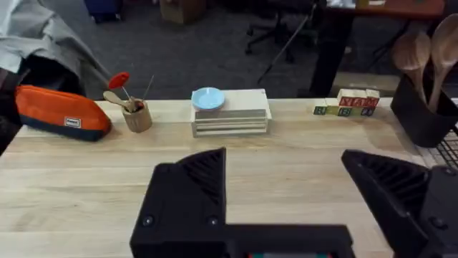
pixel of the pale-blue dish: column 208, row 98
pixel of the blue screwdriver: no blue screwdriver visible
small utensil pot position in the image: column 136, row 114
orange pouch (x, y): column 61, row 113
